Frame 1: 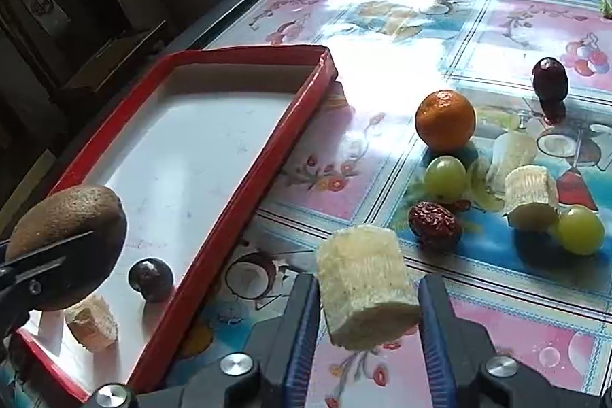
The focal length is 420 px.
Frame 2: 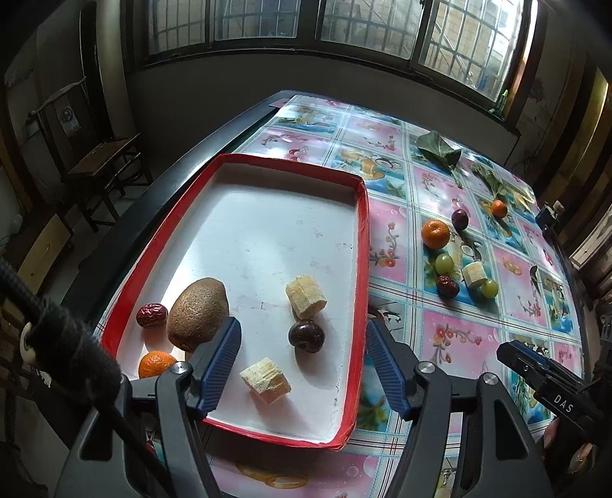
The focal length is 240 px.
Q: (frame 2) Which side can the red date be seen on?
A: left
